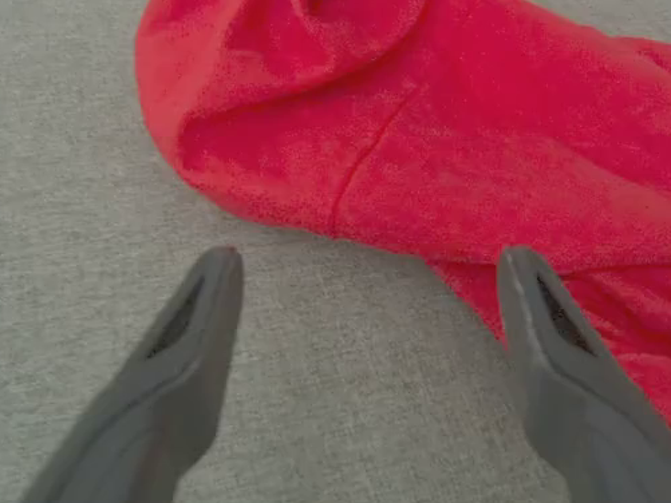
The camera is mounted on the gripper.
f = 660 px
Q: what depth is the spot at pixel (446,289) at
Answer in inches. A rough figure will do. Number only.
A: 7
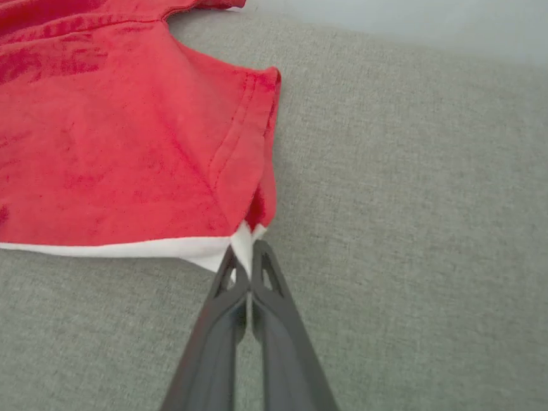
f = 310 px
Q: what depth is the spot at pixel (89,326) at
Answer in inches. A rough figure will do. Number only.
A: 5
